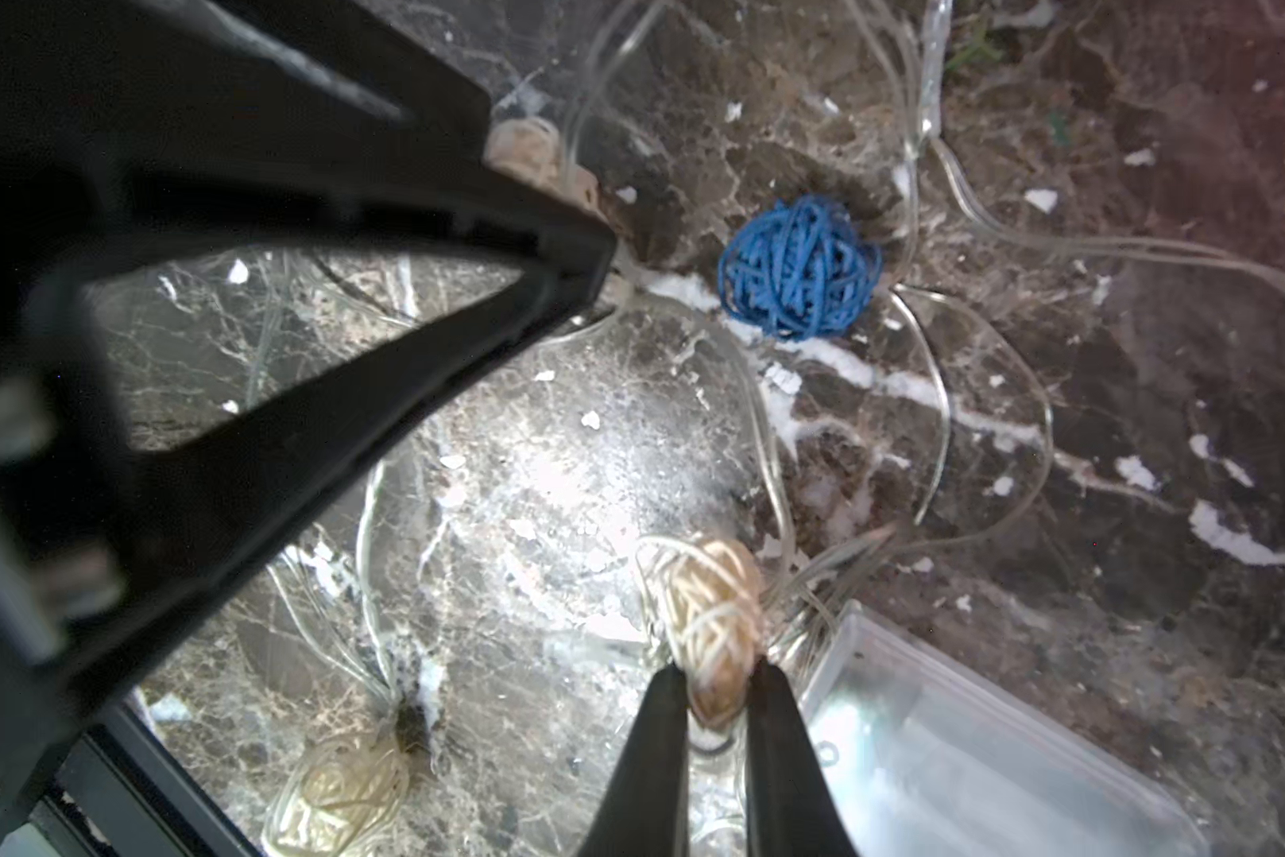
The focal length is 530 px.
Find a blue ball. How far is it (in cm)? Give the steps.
Location: (799, 272)
Edges: (743, 227), (857, 317)
Size in the image = sqrt((857 - 743)^2 + (317 - 227)^2) = 145 px
Actual size: about 2.9 cm
Distance = focal length * actual size / size in the image = 530 * 2.9 / 145 = 10.6 cm
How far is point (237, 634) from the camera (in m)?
0.16
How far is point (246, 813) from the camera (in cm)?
16.5
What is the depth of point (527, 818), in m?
0.15
